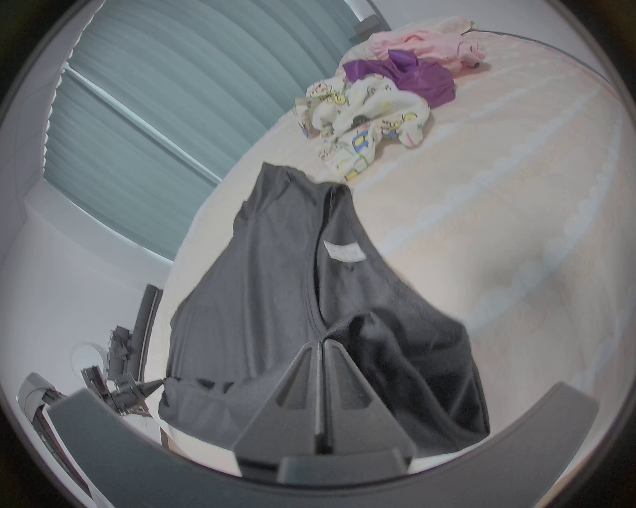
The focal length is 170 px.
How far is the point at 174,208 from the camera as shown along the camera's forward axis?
4.864ft

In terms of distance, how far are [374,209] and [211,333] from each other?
29.4cm

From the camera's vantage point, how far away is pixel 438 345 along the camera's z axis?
0.076 metres

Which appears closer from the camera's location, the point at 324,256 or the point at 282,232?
the point at 324,256

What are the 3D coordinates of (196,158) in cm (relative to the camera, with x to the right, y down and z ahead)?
(-108.0, -85.2, 120.7)

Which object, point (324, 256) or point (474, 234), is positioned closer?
point (474, 234)

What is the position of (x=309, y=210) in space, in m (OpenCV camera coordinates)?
(-0.010, -0.053, 0.204)

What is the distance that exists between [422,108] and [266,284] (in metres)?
0.264

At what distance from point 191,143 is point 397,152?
5.610 feet

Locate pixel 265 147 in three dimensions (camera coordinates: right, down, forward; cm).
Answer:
(-22.6, -46.3, 65.3)

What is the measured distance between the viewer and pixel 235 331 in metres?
0.194

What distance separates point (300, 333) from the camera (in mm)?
139

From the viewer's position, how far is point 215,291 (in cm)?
28.6

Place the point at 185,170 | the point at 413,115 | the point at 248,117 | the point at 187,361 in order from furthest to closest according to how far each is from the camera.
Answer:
the point at 185,170 > the point at 248,117 > the point at 187,361 > the point at 413,115

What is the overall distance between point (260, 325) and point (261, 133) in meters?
1.541

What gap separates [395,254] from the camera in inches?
4.89

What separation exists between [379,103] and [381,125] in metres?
0.035

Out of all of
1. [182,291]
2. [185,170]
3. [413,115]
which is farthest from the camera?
[185,170]

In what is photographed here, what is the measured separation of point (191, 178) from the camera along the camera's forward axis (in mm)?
1321

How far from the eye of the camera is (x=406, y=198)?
5.39 inches

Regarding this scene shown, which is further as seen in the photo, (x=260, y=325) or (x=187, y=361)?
(x=187, y=361)

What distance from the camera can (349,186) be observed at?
18.9 centimetres

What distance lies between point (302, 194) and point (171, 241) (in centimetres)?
241.0
